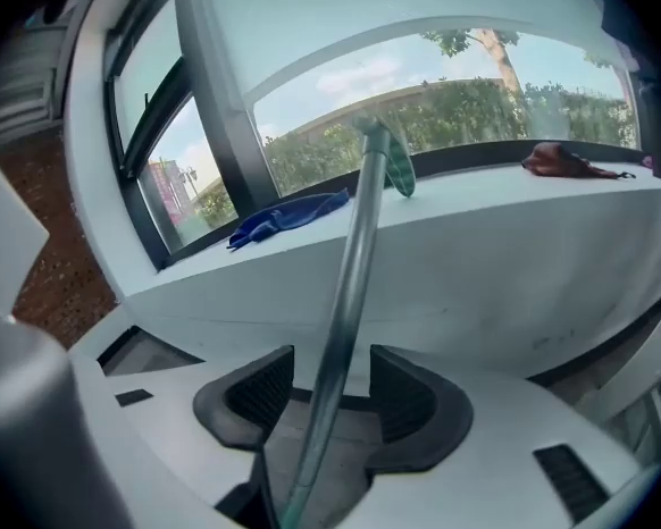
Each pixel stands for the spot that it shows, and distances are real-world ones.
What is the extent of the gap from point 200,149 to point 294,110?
42.5cm

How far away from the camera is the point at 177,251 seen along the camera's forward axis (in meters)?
0.681

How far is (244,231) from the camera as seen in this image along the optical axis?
0.997ft

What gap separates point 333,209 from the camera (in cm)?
26.8

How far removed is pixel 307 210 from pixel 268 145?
0.333 m

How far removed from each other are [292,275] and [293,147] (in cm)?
44.5

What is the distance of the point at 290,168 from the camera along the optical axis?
46.1 cm

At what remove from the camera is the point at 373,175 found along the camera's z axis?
0.103 metres

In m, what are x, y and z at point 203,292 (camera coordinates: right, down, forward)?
(-0.188, 0.042, 0.222)

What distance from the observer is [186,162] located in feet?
1.760

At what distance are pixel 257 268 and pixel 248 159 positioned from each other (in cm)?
39.6

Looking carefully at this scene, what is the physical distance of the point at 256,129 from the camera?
0.413 m

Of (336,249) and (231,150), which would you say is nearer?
(336,249)

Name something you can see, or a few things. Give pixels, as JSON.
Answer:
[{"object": "handle", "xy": [352, 270]}]

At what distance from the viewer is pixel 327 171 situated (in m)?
0.443

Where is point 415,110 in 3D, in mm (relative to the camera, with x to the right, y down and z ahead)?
(205, -373, 303)

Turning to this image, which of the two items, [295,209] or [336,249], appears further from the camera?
[295,209]

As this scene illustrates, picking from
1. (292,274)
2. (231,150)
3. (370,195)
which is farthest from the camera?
(231,150)
